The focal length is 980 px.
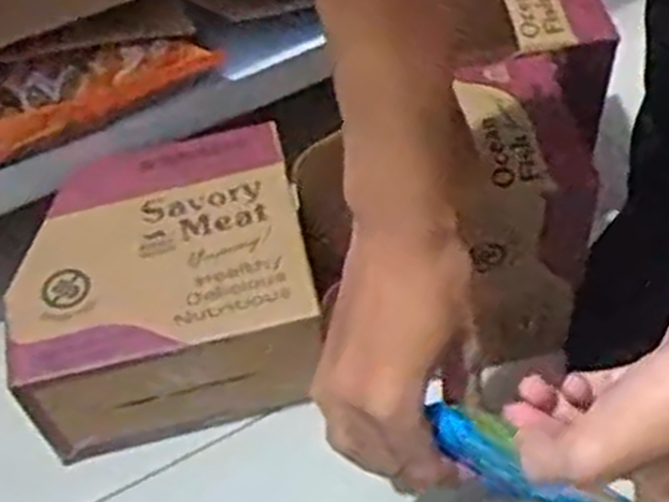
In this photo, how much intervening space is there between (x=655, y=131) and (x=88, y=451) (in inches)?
16.18

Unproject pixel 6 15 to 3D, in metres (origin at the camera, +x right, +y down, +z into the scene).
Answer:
(-0.199, -0.144, 0.622)

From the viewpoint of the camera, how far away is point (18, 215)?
645 mm

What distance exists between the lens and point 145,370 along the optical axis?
0.57 metres

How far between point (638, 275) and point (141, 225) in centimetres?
33.0

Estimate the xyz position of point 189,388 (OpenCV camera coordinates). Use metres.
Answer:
(-0.084, 0.081, 0.587)

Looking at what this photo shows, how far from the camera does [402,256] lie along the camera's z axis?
42.8 centimetres

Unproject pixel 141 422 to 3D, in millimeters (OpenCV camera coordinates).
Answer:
(-116, 103, 603)

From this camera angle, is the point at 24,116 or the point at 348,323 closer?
the point at 348,323

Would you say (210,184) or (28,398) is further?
(210,184)

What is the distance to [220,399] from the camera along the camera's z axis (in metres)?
0.60

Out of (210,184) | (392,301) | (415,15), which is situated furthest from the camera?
(210,184)

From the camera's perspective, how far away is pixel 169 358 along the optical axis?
0.56m

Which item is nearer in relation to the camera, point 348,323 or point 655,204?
point 348,323

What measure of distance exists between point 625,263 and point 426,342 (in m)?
0.27

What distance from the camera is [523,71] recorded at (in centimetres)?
55.2

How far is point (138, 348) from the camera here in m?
0.56

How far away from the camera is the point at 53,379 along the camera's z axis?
0.55m

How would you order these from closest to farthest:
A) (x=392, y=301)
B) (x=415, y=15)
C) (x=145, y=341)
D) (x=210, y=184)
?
(x=415, y=15)
(x=392, y=301)
(x=145, y=341)
(x=210, y=184)

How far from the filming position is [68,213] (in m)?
0.62

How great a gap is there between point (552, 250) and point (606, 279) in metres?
0.14

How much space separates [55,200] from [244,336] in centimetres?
15.9

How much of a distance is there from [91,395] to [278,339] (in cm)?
11.0
